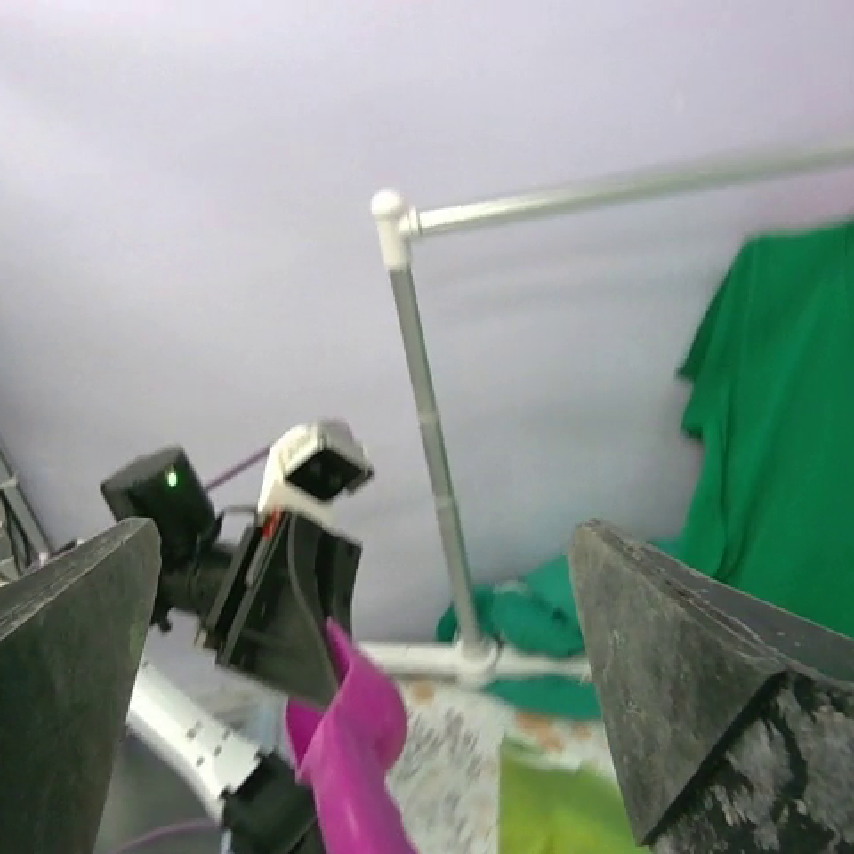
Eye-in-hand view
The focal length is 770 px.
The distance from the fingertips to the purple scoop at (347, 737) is 188 millimetres.
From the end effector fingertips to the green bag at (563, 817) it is 412 millimetres.
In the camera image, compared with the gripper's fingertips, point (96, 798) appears lower.
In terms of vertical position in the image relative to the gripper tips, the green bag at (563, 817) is further down.
